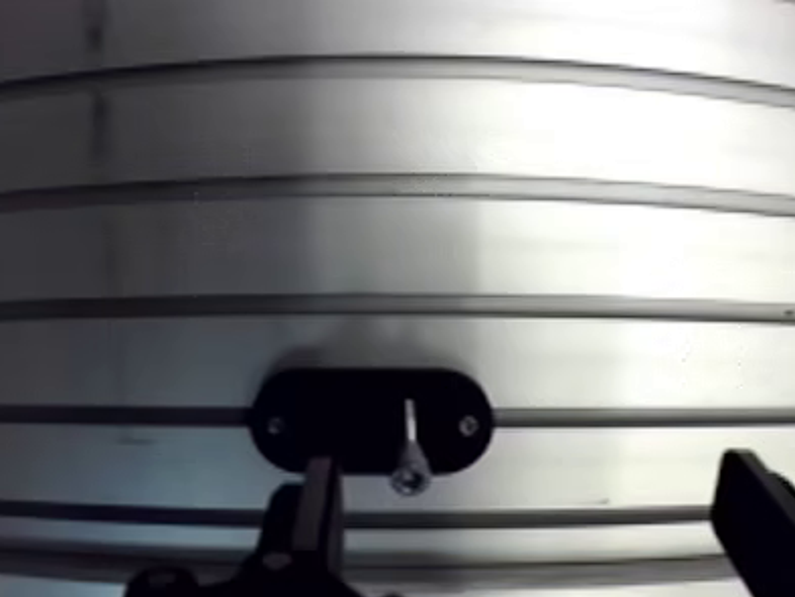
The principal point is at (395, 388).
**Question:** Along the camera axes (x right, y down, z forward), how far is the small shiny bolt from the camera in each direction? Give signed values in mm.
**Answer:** (6, 22, 300)

